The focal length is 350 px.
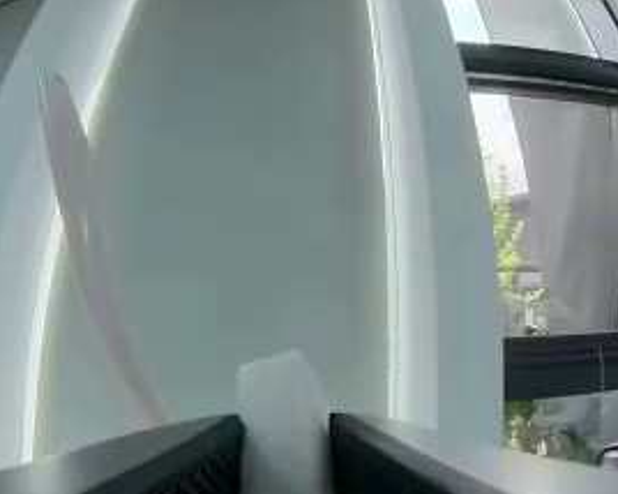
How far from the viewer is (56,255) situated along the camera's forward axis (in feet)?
2.514

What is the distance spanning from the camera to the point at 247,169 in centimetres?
77.8

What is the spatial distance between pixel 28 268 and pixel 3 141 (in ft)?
1.099

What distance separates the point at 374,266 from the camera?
697 millimetres

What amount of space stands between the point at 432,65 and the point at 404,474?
0.713m

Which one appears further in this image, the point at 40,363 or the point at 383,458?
the point at 40,363

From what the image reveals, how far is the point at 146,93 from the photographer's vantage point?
87.1 centimetres

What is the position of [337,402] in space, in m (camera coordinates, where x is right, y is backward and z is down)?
(0.057, -0.638, 0.301)

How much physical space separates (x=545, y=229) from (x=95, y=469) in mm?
1419

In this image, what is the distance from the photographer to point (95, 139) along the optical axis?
0.847 metres

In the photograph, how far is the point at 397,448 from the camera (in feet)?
0.250

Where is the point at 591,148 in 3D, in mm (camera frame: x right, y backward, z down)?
(1150, -1181, -396)

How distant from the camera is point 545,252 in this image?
44.57 inches

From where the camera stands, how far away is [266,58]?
34.09 inches

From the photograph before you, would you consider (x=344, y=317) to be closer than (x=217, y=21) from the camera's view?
Yes

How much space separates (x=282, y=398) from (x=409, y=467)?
4.4 centimetres

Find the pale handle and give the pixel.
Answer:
[86,250]

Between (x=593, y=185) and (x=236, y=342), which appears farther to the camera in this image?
(x=593, y=185)
